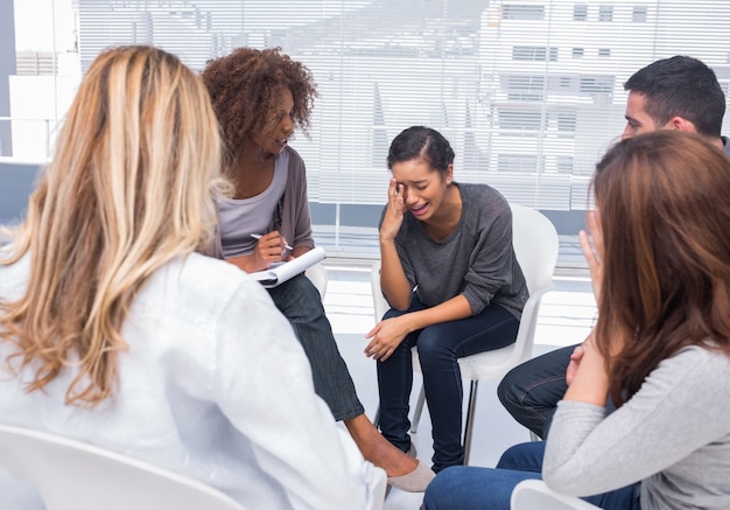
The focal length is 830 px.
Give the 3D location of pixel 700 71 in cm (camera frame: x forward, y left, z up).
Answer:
(210, -85, 46)

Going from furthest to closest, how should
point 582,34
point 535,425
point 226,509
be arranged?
point 582,34
point 535,425
point 226,509

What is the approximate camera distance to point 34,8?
16.4ft

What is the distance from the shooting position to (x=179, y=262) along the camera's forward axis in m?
1.01

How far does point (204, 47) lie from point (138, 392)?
414cm

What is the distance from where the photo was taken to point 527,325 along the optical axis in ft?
7.65

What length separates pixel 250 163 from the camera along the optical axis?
2.43 m

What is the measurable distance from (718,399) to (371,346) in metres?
1.35

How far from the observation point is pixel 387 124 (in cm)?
481

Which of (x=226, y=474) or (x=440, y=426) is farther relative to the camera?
(x=440, y=426)

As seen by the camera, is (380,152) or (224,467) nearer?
(224,467)

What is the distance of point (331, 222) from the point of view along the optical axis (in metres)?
5.20

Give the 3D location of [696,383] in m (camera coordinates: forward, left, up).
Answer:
(1.04, -0.41, -0.16)

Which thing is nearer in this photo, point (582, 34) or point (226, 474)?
point (226, 474)

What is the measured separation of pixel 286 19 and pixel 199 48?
1.77 ft

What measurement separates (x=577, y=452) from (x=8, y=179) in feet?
17.0

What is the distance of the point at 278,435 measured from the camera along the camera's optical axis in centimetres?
103

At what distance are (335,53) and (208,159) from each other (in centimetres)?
384

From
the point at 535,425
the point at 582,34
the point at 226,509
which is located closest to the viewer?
the point at 226,509

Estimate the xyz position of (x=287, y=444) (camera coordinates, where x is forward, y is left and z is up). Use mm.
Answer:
(1034, 97, -235)

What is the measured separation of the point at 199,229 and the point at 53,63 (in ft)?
14.7

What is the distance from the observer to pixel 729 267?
1.10m

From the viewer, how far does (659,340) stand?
112 cm
